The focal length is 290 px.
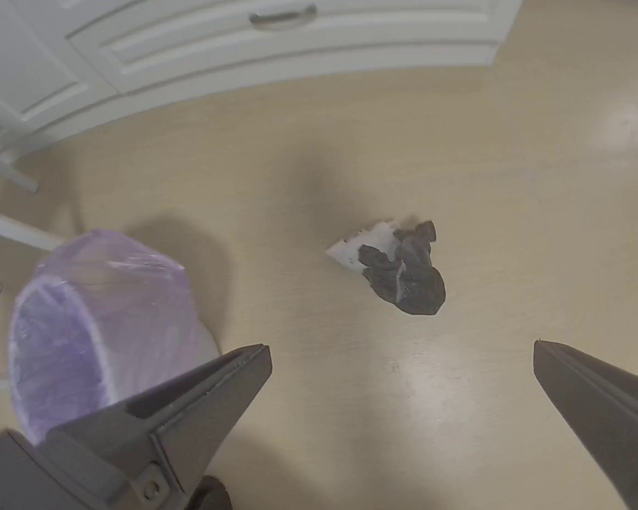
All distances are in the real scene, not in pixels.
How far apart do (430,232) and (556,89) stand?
0.480 meters

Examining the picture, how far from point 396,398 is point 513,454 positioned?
0.700 feet

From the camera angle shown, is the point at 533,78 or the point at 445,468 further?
the point at 533,78

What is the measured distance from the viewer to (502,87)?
43.3 centimetres

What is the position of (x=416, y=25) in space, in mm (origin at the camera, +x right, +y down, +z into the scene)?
(144, -384, 364)

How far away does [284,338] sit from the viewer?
1.471ft

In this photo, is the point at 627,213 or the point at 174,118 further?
the point at 174,118

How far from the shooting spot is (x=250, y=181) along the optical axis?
19.97 inches

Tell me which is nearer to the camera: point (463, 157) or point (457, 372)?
point (457, 372)

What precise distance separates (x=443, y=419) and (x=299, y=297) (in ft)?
0.928

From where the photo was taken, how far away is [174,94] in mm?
553

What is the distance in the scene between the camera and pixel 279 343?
0.449 metres

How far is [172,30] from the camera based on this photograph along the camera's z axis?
0.382 m

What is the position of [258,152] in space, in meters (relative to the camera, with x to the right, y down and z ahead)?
(-0.117, -0.183, 0.515)

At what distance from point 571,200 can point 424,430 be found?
1.517 feet

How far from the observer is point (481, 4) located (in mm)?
297

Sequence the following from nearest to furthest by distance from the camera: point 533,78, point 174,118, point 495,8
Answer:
point 495,8 → point 533,78 → point 174,118

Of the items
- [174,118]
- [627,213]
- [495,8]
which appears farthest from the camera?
[174,118]

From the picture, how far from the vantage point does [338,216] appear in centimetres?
46.2

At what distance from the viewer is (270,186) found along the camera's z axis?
0.497 metres

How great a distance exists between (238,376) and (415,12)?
519mm

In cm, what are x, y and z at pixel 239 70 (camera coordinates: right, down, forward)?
(-17.4, -34.7, 49.6)

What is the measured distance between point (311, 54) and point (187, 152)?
0.310m
